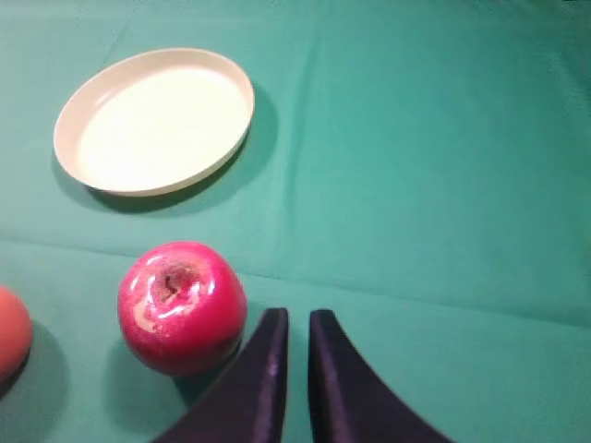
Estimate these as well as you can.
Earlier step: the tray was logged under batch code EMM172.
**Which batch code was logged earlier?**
EMM172

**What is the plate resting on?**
The plate is resting on a green cloth-like surface.

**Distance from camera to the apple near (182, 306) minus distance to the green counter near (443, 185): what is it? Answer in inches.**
-4.4 inches

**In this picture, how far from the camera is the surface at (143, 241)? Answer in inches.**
14.5 inches

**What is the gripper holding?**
Nothing

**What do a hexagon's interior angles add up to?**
The interior angles of a hexagon add up to 720 degrees.

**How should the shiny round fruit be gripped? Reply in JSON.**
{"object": "red apple", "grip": "around its sides", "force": "gentle", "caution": "its smooth, round surface may slip or roll"}

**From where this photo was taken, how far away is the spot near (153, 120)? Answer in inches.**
17.5 inches

